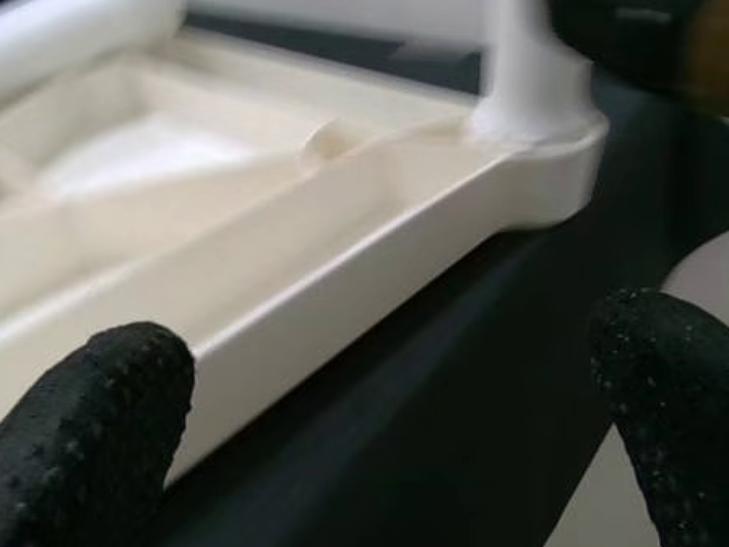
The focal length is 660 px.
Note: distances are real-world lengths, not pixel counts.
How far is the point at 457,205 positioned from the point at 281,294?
0.282ft

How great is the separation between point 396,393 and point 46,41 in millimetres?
325

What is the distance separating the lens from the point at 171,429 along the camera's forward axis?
92 millimetres

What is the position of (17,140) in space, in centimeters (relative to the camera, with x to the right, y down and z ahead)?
(-19.6, -7.5, 36.9)

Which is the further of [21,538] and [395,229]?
[395,229]

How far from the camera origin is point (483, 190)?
267 mm

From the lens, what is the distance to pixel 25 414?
0.226 ft

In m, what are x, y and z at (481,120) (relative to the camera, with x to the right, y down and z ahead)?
(0.053, -0.070, 0.306)

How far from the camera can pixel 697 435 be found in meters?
0.077

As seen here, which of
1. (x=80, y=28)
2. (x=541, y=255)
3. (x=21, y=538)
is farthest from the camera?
(x=80, y=28)

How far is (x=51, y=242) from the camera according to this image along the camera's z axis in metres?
0.269

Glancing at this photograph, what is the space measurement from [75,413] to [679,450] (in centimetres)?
7.0

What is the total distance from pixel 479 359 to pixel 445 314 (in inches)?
0.84

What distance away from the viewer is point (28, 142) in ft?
1.224

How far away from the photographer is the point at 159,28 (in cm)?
42.5

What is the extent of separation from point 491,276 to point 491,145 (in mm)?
61

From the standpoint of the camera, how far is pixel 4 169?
354 millimetres

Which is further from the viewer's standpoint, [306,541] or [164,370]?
[306,541]

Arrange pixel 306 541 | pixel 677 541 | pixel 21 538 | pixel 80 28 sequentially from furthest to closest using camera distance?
pixel 80 28
pixel 306 541
pixel 677 541
pixel 21 538

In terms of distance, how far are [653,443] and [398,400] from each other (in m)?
0.141

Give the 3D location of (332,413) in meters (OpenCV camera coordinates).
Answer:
(-0.011, 0.046, 0.216)

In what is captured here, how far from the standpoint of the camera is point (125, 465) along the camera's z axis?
76 mm

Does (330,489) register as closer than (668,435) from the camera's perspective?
No
